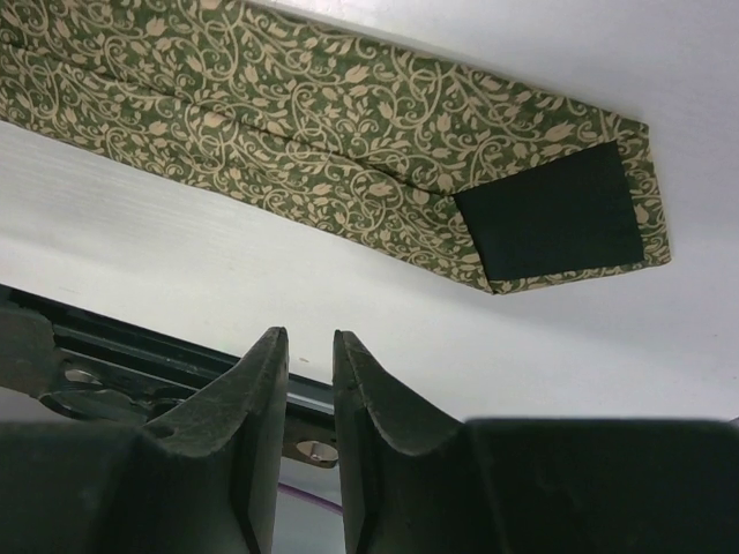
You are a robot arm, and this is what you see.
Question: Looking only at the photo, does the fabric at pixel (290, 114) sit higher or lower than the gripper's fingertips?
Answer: In the photo, the fabric at pixel (290, 114) appears higher than the gripper's fingertips.

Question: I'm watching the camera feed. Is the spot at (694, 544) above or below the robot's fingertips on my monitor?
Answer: The spot at (694, 544) appears below the robot's fingertips in the 2D image.

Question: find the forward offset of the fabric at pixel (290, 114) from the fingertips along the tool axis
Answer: 58 mm along the approach axis.

